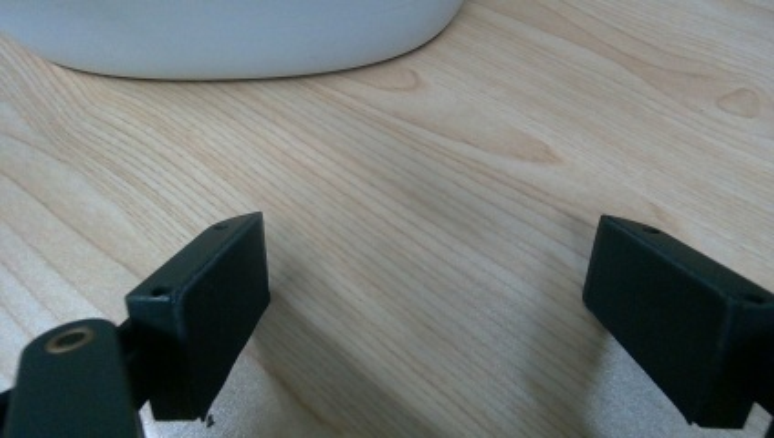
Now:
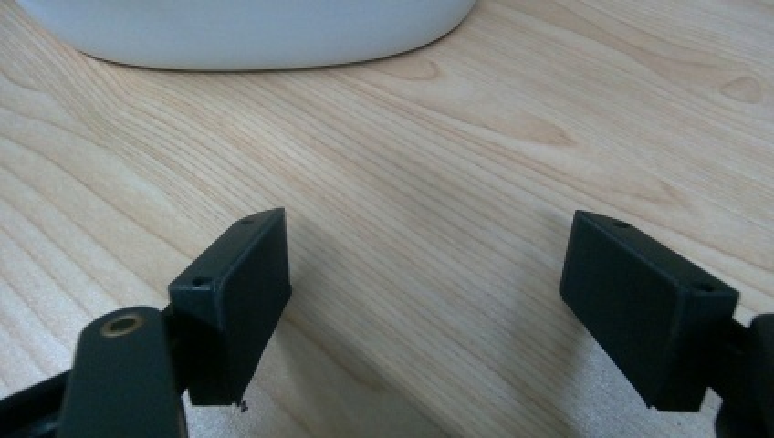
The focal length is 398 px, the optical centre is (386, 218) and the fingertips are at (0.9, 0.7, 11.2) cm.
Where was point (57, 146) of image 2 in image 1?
[15, 161]
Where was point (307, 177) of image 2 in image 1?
[277, 196]
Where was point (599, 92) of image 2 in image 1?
[588, 104]
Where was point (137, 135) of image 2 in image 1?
[100, 150]
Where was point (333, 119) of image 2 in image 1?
[305, 133]
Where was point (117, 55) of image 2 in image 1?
[83, 63]
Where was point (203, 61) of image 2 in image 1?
[170, 70]
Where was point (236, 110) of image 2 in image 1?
[204, 122]
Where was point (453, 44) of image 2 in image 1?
[436, 52]
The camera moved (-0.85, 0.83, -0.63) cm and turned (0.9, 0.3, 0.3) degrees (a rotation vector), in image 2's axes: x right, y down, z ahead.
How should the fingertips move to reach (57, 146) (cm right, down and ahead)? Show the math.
Same point in image 1: (15, 161)
Lens distortion: small
Corrected for the turn = (15, 161) rotated by (-0.9, -0.3, -0.3) degrees = (12, 169)
Disparity in x = 12 - 57 = -45 px
Pixels from centre = 12 - 386 = -374 px
Depth = (focal length * move right - pixels from centre * move ahead) / disparity = (398 * (-0.85) - (-374) * (-0.63)) / (-45) = (-338.3 - 235.62) / (-45) = -573.92 / (-45) = 12.8 cm
Right of the camera = (x - centre x) * depth / focal length = (57 - 386) * 12.8 / 398 = -10.6 cm
Down from the camera = (y - centre y) * depth / focal length = (146 - 218) * 12.8 / 398 = -2.3 cm
From the fingertips = (right, down, depth) - fingertips = (-10.6, -2.3, 12.8) - (0.9, 0.7, 11.2) = (-11.5, -3.0, 1.6) cm
Between the fingers? no
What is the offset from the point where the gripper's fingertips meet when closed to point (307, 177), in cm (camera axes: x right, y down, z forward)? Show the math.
Same point in image 1: (277, 196)
Lens distortion: small
Corrected for the turn = (277, 196) rotated by (-0.9, -0.3, -0.3) degrees = (275, 203)
Disparity in x = 275 - 307 = -32 px
Pixels from centre = 275 - 386 = -111 px
Depth = (focal length * move right - pixels from centre * move ahead) / disparity = (398 * (-0.85) - (-111) * (-0.63)) / (-32) = (-338.3 - 69.93) / (-32) = -408.23 / (-32) = 12.8 cm
Right of the camera = (x - centre x) * depth / focal length = (307 - 386) * 12.8 / 398 = -2.5 cm
Down from the camera = (y - centre y) * depth / focal length = (177 - 218) * 12.8 / 398 = -1.3 cm
From the fingertips = (right, down, depth) - fingertips = (-2.5, -1.3, 12.8) - (0.9, 0.7, 11.2) = (-3.4, -2.0, 1.6) cm
Between the fingers? no
